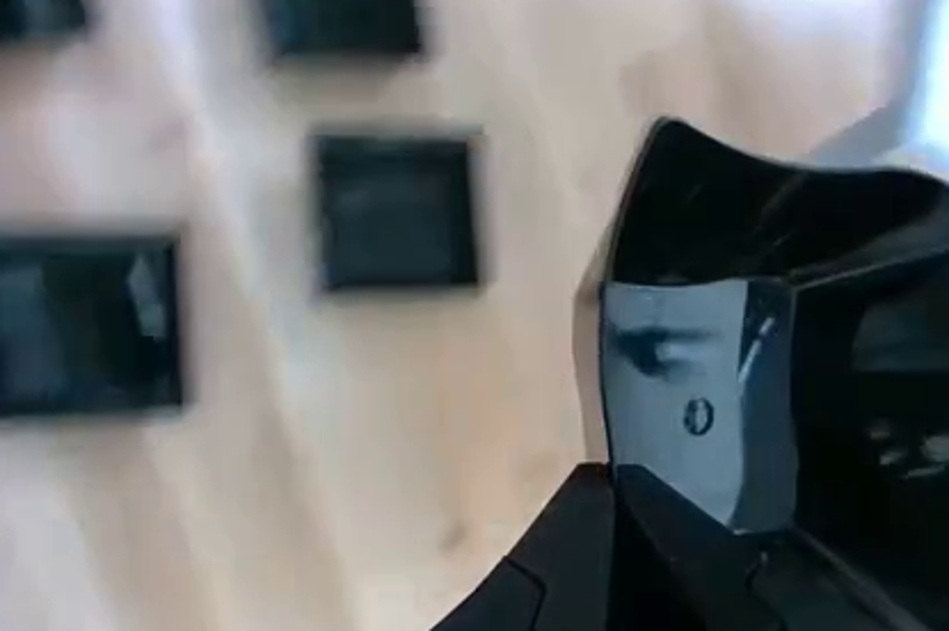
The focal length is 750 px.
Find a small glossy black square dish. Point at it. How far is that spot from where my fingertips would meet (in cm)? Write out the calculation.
Where the fingertips would meet: at (630, 510), depth ≈ 10.9 cm
Small glossy black square dish: at (65, 298), depth ≈ 23.9 cm
Forward = object depth - fingertip depth = 23.9 - 10.9 = 13.0 cm
Right of the fingertips ≈ -17.0 cm
Down from the fingertips ≈ -4.6 cm
Total distance = √(forward² + right² + down²) = √(13.0² + (-17.0)² + (-4.6)²) = 21.9 cm
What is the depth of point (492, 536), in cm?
28.5
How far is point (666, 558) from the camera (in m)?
0.077
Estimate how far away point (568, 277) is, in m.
0.306
